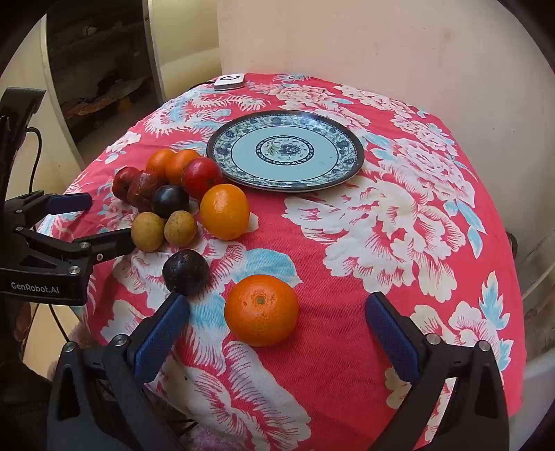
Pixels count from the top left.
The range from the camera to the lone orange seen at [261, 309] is 0.083 meters.
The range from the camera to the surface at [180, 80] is 1.168 meters.
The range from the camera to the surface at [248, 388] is 0.084 meters.
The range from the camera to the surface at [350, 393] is 0.081 meters.
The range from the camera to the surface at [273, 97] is 0.307 meters.
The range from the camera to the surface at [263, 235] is 0.140 meters.
